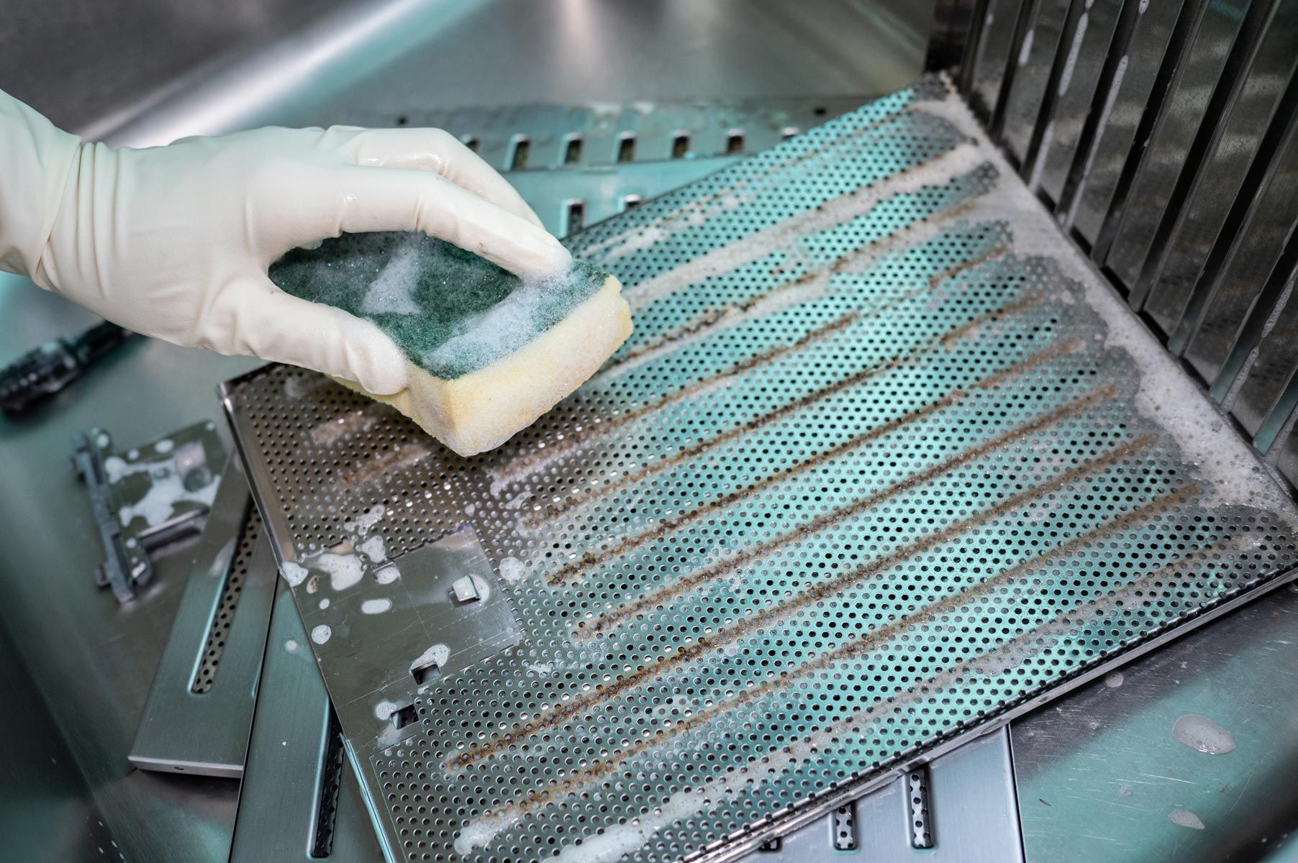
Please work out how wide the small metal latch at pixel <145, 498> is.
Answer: I'd put it at 5.8 centimetres.
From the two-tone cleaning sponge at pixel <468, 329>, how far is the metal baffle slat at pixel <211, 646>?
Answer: Straight line: 15.5 centimetres.
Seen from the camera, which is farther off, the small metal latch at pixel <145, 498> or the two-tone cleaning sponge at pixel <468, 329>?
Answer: The small metal latch sits farther back.
